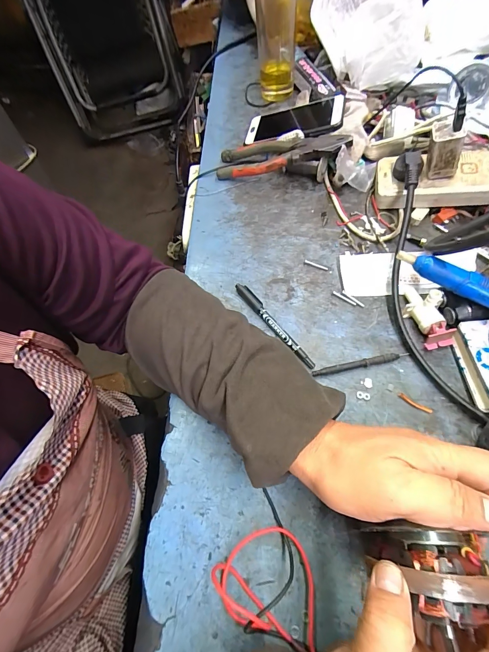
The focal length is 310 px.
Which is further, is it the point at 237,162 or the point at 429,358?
the point at 237,162

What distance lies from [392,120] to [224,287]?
0.376 metres

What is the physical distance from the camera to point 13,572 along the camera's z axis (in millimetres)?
224

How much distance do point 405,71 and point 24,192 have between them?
0.598m

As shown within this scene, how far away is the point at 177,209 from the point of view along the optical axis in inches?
61.91

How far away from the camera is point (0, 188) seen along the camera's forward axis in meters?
0.205

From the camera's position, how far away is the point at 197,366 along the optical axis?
0.895ft

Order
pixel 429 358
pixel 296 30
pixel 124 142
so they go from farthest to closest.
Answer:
pixel 124 142
pixel 296 30
pixel 429 358

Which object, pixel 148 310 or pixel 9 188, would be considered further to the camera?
pixel 148 310

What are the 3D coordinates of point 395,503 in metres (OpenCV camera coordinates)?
(0.088, 0.104, 0.181)

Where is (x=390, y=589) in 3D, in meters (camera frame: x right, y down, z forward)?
(0.084, 0.151, 0.178)

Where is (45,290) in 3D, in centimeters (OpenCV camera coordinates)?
(-15.8, -2.8, 24.6)

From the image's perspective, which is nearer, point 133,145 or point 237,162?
point 237,162

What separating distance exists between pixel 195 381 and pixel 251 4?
2.606 feet

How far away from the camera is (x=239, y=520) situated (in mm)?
287

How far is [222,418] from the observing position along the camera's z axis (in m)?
0.268

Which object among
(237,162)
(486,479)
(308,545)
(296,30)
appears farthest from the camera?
(296,30)

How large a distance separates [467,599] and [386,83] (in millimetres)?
671

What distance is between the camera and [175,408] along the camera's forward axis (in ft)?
1.098

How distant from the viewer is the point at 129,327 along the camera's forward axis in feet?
0.986

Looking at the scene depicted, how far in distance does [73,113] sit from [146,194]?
1.706 ft

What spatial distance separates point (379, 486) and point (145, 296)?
24.7cm

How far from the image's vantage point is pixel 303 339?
367 millimetres
